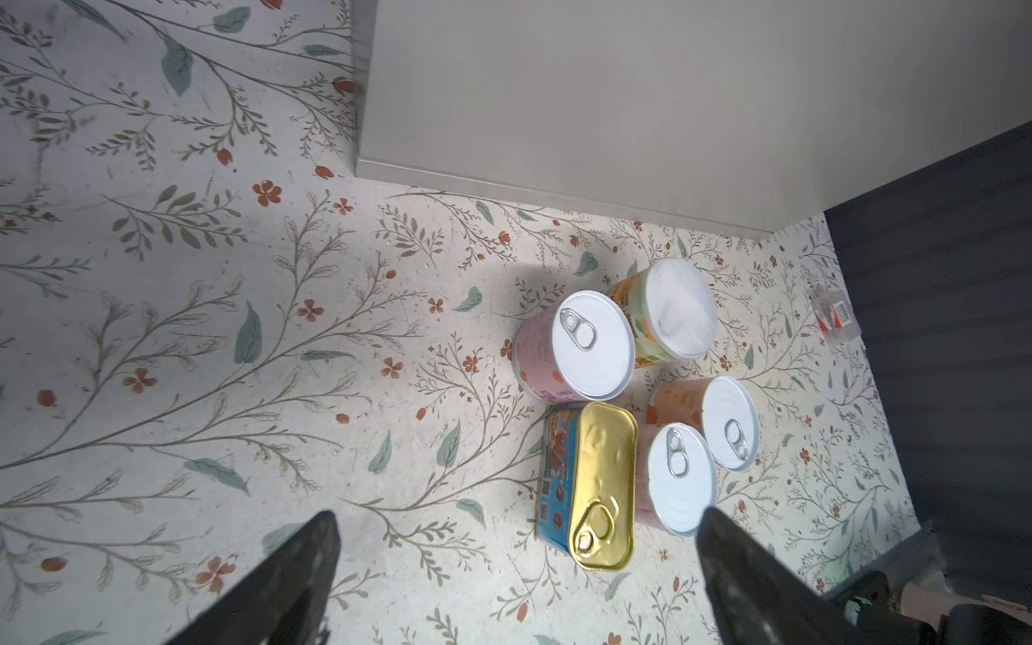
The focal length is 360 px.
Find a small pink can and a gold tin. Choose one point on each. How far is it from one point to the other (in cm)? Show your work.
Small pink can: at (575, 343), depth ≈ 25.5 cm
Gold tin: at (586, 522), depth ≈ 23.8 cm
Offset across the image ≈ 10.9 cm
Depth offset = 25.5 - 23.8 = 1.7 cm
Straight-line distance = sqrt(offset across the image^2 + depth offset^2) = sqrt(10.9^2 + 1.7^2) = 11.0 cm
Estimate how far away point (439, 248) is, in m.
0.29
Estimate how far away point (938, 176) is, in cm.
56.9
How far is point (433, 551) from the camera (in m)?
0.24
